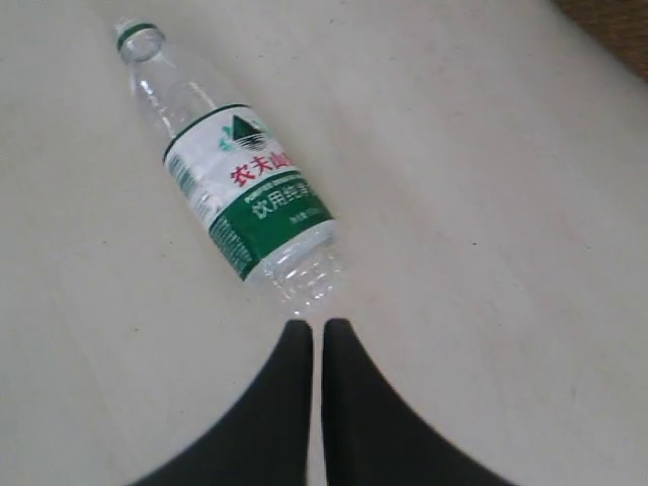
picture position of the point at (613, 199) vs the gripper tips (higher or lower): higher
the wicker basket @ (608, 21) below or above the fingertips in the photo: above
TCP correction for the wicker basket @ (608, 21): 7 inches to the right, then 3 inches up
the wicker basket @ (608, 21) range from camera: 13 inches
